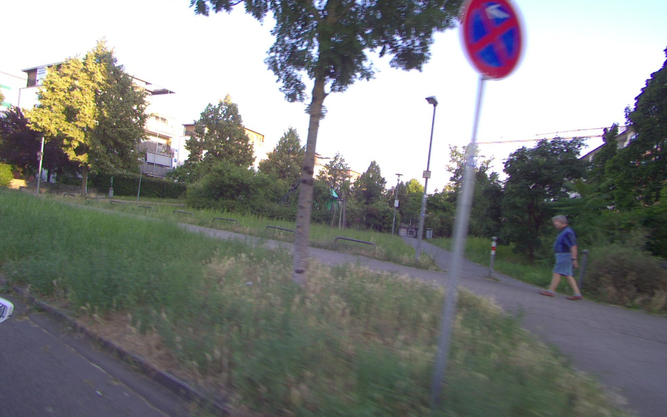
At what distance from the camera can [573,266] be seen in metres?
7.22

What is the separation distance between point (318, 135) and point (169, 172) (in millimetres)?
48013

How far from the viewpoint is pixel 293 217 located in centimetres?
2285

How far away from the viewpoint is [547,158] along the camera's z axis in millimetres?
12218

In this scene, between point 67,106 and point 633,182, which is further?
point 67,106

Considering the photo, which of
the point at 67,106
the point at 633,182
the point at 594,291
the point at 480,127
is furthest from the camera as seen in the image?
the point at 67,106

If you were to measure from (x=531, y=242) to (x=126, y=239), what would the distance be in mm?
13035

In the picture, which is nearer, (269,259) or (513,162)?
(269,259)

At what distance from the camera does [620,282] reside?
7445mm

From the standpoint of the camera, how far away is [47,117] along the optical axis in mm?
22561

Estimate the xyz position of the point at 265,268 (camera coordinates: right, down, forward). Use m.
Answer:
(-1.40, 0.98, 6.94)

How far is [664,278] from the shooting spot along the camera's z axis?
7196mm

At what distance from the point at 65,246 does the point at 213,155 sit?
31.1m

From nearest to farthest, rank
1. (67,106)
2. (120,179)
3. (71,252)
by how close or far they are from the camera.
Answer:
(71,252) → (67,106) → (120,179)

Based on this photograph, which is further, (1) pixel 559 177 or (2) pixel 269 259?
(1) pixel 559 177

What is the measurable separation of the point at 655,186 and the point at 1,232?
28598 mm

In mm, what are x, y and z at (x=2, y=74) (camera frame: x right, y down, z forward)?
(-58660, -24314, 60532)

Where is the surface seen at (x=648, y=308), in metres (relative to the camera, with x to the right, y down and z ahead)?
(6.55, 1.81, 7.16)

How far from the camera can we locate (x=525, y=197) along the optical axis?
12.7 meters

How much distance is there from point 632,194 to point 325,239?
67.9 ft

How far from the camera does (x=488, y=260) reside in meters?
14.0

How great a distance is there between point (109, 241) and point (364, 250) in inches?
273

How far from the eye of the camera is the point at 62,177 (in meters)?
33.5
